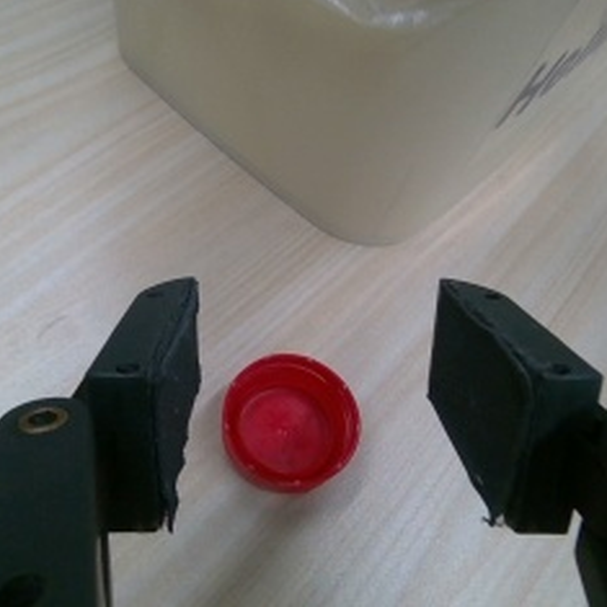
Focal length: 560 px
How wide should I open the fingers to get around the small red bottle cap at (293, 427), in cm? 3.3
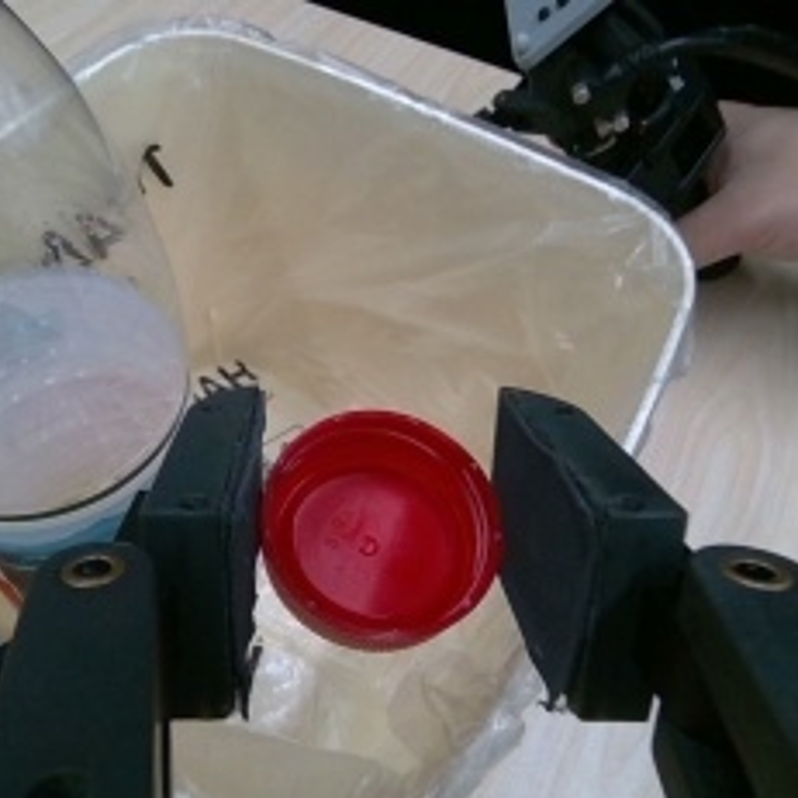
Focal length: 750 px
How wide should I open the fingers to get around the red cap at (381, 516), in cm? 2.8
